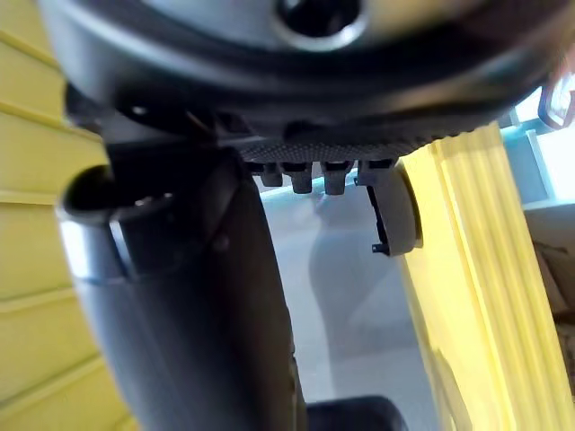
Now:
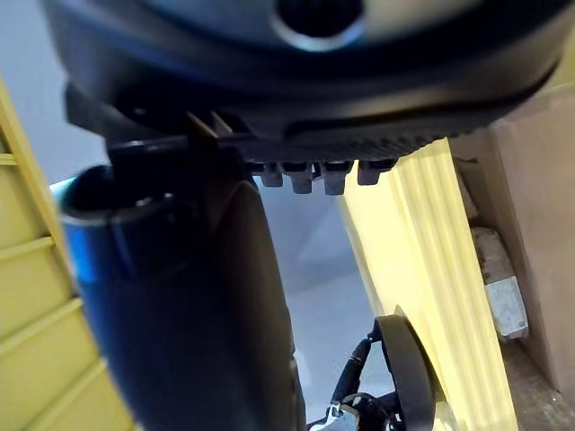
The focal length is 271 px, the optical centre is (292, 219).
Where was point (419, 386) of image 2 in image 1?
out of view
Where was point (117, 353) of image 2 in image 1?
on the gripper
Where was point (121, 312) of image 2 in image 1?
on the gripper
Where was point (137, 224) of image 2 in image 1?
on the gripper
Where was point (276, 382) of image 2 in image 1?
on the gripper
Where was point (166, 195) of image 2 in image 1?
on the gripper
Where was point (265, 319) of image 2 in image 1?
on the gripper
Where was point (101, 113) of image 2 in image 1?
on the gripper
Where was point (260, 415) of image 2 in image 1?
on the gripper
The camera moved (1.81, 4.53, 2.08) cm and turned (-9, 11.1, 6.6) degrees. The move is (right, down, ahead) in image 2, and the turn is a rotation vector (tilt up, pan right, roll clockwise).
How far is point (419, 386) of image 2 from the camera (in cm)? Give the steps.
In image 1: out of view, so can't triangulate
Depth by eye ≈ 30.9 cm
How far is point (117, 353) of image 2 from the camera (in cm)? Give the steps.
In image 1: it moves with the camera, so can't triangulate
Depth by eye ≈ 5.1 cm
